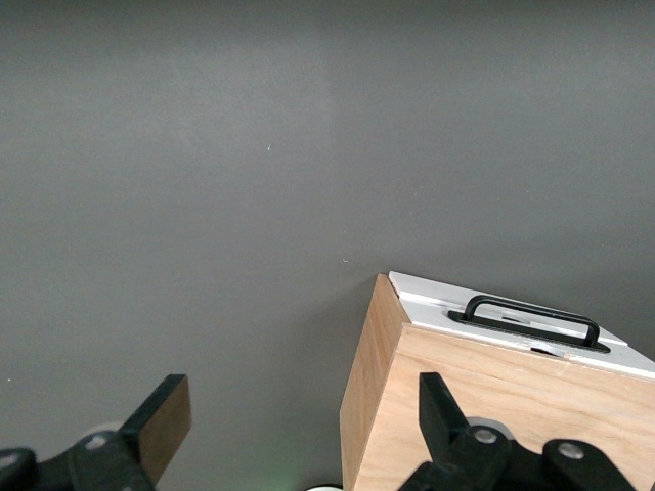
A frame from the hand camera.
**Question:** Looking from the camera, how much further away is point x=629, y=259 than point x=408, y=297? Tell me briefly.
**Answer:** From the viewpoint, point x=629, y=259 is farther than point x=408, y=297 by approximately 109 millimetres.

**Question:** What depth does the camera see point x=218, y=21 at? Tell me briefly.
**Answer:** The depth of point x=218, y=21 is 544 millimetres.

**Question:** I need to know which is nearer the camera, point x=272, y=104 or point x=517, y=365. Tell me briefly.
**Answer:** Between point x=272, y=104 and point x=517, y=365, the one that comes first in depth is point x=517, y=365.

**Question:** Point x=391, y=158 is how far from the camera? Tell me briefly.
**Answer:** The range from the camera to point x=391, y=158 is 587 millimetres.

